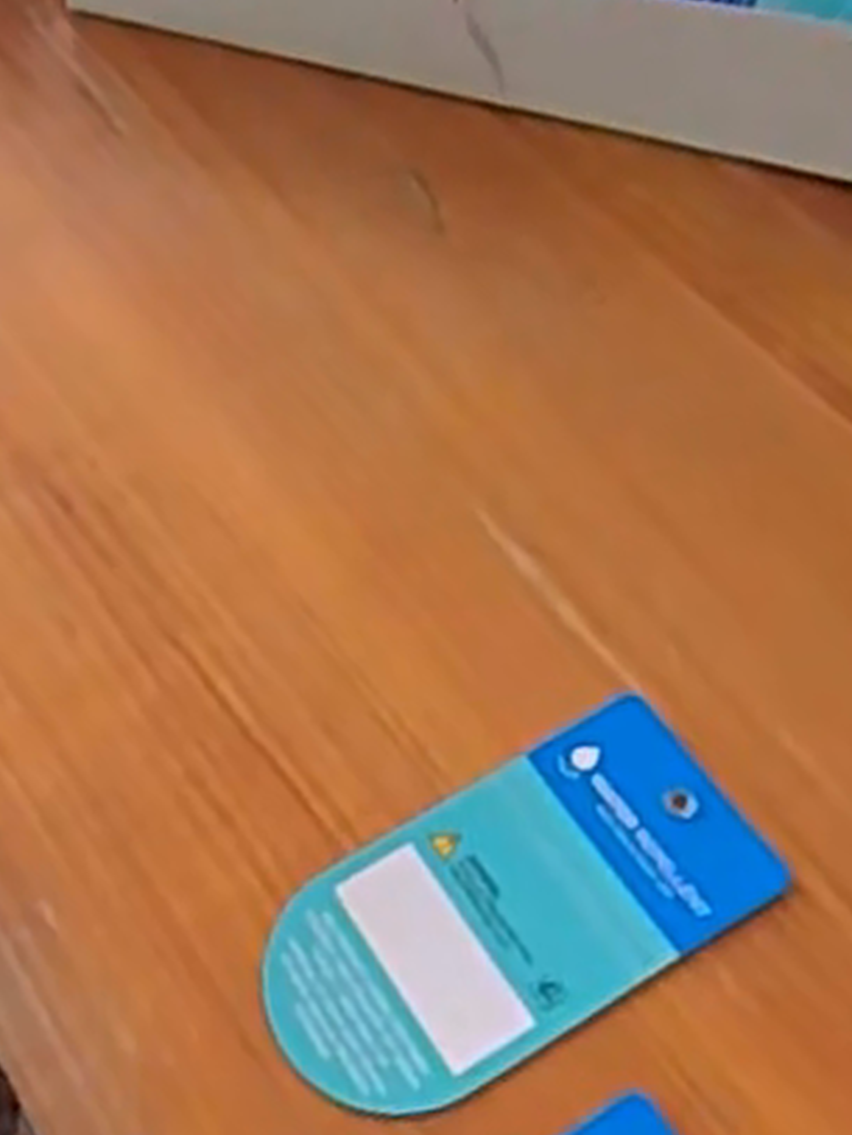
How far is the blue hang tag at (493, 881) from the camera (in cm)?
30.7
